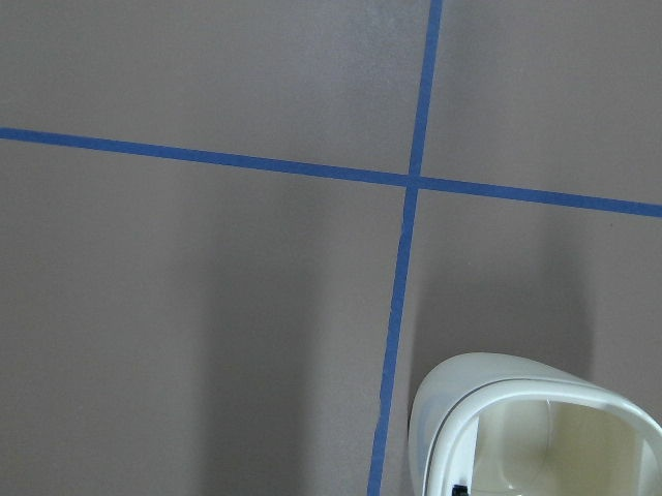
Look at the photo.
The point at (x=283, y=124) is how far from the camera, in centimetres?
Around 41.0 cm.
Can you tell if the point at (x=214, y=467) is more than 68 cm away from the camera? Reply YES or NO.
NO
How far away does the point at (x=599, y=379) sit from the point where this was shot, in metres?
About 0.389 m from the camera.
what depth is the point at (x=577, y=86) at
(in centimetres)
40.0 cm, roughly.
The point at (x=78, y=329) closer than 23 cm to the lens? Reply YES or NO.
NO
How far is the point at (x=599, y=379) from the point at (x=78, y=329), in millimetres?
The distance is about 440 mm.
